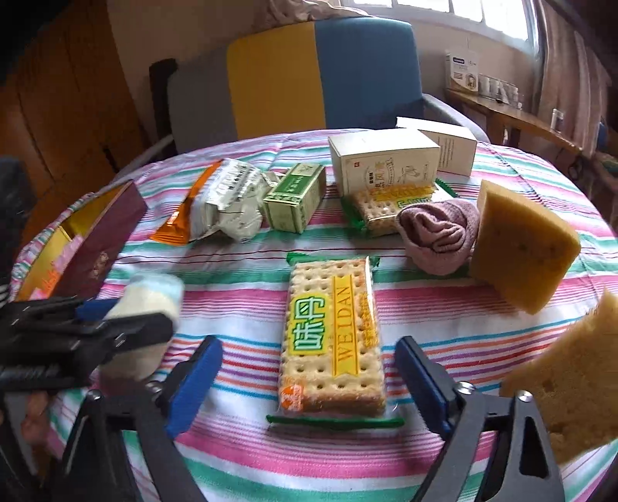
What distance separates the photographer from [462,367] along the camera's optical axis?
0.10 m

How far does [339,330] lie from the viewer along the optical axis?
112mm

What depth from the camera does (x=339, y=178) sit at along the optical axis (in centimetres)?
20.2

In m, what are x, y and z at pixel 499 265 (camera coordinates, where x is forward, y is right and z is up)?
(0.110, 0.116, 0.004)

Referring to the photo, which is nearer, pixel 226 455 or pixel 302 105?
pixel 226 455

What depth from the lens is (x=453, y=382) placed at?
68mm

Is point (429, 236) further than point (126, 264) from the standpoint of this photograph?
No

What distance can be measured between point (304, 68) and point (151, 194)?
73.9cm

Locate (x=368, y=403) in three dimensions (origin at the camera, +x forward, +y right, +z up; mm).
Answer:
(88, 26, -57)

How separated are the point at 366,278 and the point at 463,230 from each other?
0.221 ft

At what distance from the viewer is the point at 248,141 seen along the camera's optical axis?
1.260 feet

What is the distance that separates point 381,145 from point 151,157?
1085mm

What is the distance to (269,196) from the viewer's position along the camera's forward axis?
0.18 m

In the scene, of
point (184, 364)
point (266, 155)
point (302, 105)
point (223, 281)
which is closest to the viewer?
point (184, 364)

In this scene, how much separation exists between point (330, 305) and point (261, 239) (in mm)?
100

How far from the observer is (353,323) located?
113 millimetres

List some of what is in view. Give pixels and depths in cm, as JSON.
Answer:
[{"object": "Weidan cracker packet", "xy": [332, 336], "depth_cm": 11.1}, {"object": "orange-and-silver snack bag", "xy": [216, 201], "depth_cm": 15.7}, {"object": "rolled pink sock", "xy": [440, 236], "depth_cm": 11.8}, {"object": "green box", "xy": [296, 197], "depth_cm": 17.7}]

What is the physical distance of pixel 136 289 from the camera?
0.12 metres
